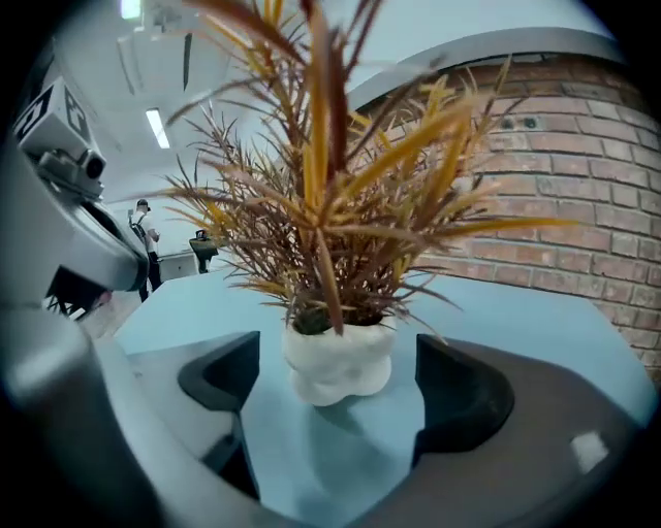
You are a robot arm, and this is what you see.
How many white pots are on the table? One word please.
One
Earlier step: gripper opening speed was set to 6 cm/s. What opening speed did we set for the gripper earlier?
The gripper opening speed was set to 6 cm/s.
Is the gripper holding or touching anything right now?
The gripper isn't holding anything; its jaws are open on either side of the white pot.
What's the z-distance of point x=371, y=391 from the camera? Measure in inches.
4.0 inches
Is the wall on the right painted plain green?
No, it's brick.
Quick one: depth of the potted plant at x=334, y=345? Measure in inches.
3.4 inches
